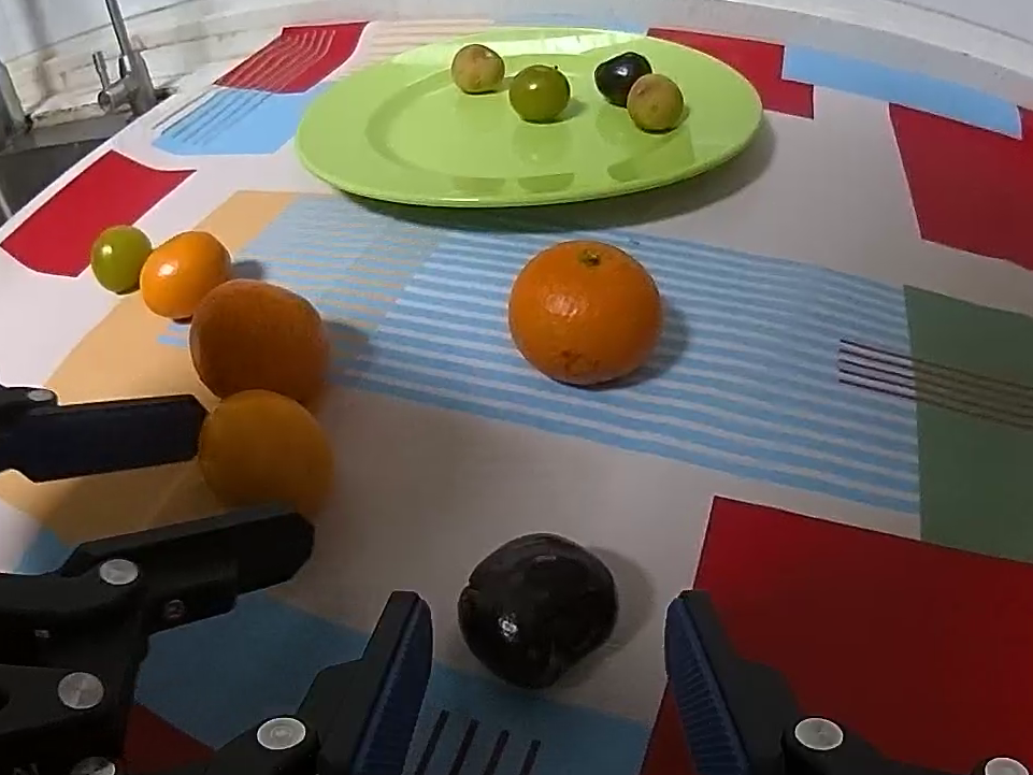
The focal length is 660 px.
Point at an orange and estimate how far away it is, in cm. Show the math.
Pixel: (583, 309)
Edge pixels: (507, 312), (661, 312)
Size in pixels = 661 - 507 = 154 px
True size ≈ 4.1 cm
Depth = focal length * true size / size in pixels = 660 * 4.1 / 154 = 17.6 cm
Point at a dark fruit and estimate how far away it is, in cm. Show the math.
Pixel: (541, 600)
Edge pixels: (475, 655), (597, 557)
Size in pixels = sqrt((597 - 475)^2 + (655 - 557)^2) = 156 px
True size ≈ 3.0 cm
Depth = focal length * true size / size in pixels = 660 * 3.0 / 156 = 12.7 cm
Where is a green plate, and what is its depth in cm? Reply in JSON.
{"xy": [398, 134], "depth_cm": 29.3}
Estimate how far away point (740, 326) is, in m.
0.201
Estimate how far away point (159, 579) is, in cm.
10.2
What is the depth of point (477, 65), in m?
0.308
